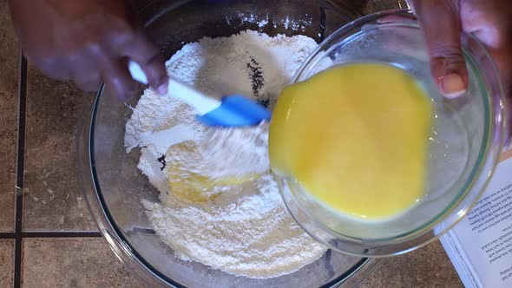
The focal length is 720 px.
**Camera-wise, the glass mixing bowl at <448, 139> or point <181, 219>, which is closer? Tell me briefly.**
The glass mixing bowl at <448, 139> is in front.

**Camera-wise, point <444, 82> or point <144, 199>, which is closer? Tell me briefly.**
Point <444, 82> is in front.

**Camera-wise, the small glass bowl with yellow liquid at <384, 139> or point <167, 29>, which is closer? Tell me briefly.**
The small glass bowl with yellow liquid at <384, 139> is in front.

